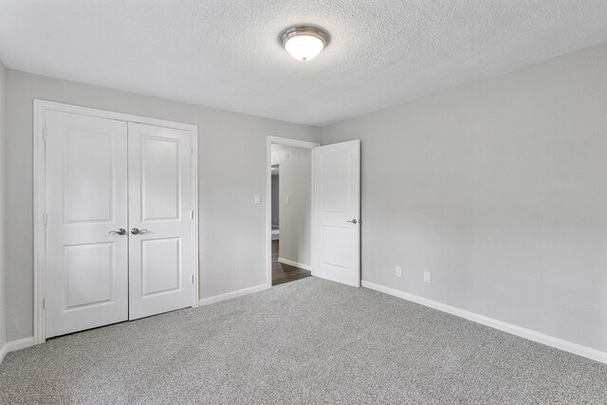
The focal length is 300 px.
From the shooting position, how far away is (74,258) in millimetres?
2688

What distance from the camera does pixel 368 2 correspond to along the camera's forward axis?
5.53ft

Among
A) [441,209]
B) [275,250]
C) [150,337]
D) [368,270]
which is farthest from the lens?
[275,250]

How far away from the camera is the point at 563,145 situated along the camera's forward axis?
235 centimetres

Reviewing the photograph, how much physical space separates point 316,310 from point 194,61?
2611mm

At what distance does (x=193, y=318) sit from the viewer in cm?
304

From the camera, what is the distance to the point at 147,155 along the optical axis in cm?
305

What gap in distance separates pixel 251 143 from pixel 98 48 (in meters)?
1.90

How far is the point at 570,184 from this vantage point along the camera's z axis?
232 centimetres

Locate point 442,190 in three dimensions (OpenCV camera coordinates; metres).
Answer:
(1.46, -0.13, 3.16)

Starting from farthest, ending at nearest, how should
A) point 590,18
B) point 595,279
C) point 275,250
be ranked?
point 275,250 → point 595,279 → point 590,18

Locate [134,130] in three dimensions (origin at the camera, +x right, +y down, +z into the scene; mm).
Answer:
(-1678, -715, 2977)

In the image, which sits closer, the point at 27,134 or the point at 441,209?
the point at 27,134

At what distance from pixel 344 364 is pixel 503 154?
225 centimetres

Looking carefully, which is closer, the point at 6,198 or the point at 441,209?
the point at 6,198

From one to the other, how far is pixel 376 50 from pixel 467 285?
7.70 feet

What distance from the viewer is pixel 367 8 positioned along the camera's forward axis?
1730 millimetres

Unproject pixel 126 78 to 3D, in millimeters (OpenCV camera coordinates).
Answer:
(-1564, -1098, 2654)

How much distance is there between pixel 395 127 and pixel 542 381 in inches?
105

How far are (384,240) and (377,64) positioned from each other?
209cm

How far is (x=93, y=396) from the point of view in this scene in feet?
6.01

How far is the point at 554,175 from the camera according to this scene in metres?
2.40

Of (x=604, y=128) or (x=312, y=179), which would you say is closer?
(x=604, y=128)
